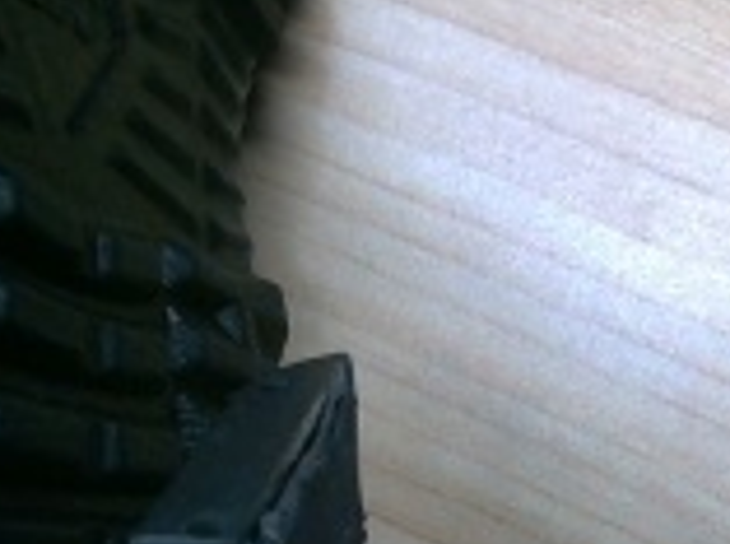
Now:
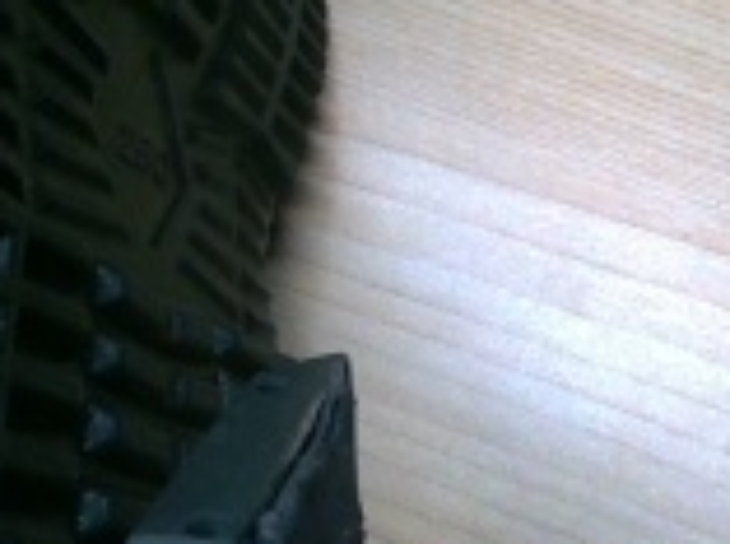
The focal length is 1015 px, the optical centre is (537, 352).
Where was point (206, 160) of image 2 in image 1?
[155, 6]
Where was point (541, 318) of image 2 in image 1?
[593, 242]
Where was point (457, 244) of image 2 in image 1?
[487, 136]
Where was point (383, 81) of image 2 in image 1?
out of view
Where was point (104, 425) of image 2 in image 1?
out of view
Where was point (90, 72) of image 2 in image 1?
out of view
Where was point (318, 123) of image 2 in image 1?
out of view
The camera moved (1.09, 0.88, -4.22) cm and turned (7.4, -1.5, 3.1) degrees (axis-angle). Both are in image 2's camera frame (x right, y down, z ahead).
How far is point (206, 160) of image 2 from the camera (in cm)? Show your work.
In image 1: (155, 6)
Lens distortion: small
With the camera's turn undone = (155, 6) rotated by (-7.4, 1.5, -3.1) degrees = (183, 169)
Shift in x = 183 - 206 = -23 px
Pixels from centre = 183 - 537 = -354 px
Depth = (focal length × move right - pixels from centre × move ahead) / shift = (1015 × 1.09 - (-354) × (-4.22)) / (-23) = (1106.35 - 1493.88) / (-23) = -387.53 / (-23) = 16.8 cm
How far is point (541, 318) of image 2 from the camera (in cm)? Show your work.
In image 1: (593, 242)
Lens distortion: small
With the camera's turn undone = (593, 242) rotated by (-7.4, 1.5, -3.1) degrees = (617, 370)
Shift in x = 617 - 541 = 76 px
Pixels from centre = 617 - 537 = 80 px
Depth = (focal length × move right - pixels from centre × move ahead) / shift = (1015 × 1.09 - 80 × (-4.22)) / 76 = (1106.35 - (-337.6)) / 76 = 1443.95 / 76 = 19.0 cm
